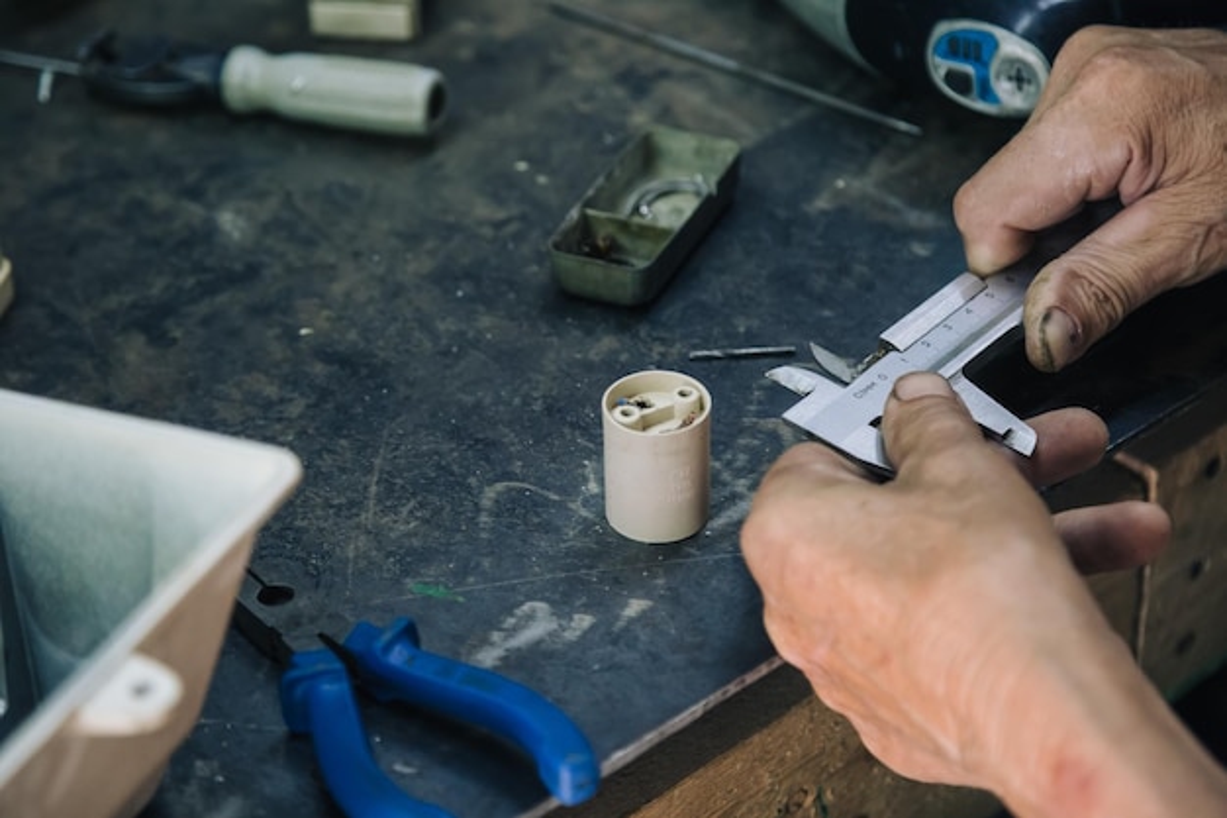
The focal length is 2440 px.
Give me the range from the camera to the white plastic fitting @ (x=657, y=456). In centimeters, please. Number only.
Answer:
83.0
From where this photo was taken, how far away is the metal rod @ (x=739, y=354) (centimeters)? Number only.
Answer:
94.3
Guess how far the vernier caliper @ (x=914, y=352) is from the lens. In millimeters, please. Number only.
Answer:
877
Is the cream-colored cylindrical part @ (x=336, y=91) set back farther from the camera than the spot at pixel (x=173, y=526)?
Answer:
yes
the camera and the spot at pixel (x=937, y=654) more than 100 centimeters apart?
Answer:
no
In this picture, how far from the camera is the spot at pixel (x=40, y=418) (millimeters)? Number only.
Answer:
735
